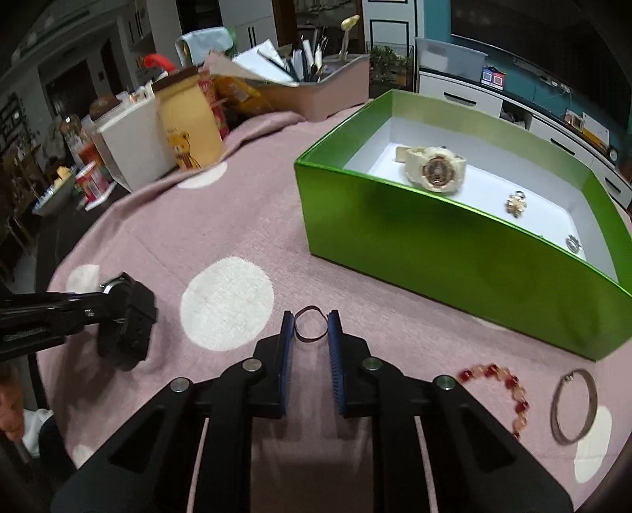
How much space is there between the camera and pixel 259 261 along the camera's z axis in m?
0.174

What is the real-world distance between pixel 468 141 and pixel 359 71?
25.3 centimetres

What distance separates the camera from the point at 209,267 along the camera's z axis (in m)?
0.175

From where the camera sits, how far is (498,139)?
188 millimetres

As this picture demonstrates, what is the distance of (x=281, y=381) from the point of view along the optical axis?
74mm

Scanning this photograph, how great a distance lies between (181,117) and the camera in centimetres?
22.4

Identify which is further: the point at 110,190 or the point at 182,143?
the point at 110,190

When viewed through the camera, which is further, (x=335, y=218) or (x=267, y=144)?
(x=267, y=144)

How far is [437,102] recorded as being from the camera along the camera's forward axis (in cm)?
20.2

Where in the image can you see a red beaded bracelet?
(505, 387)

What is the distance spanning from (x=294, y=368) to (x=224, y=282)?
8.0 centimetres

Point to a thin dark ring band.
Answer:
(311, 325)

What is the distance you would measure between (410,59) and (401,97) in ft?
5.694

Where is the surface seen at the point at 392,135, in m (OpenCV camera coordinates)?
(0.098, -0.149, 0.263)

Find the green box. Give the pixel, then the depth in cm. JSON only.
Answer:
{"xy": [434, 245], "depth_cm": 10.7}

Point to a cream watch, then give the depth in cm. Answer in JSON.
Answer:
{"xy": [434, 168], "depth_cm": 18.9}

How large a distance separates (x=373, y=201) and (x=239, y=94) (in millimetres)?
327

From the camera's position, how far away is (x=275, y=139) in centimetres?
30.8

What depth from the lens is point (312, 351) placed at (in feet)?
0.423

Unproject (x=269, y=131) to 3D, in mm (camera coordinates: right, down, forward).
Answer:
(-62, -183, 318)

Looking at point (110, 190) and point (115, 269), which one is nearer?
point (115, 269)

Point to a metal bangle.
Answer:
[574,410]
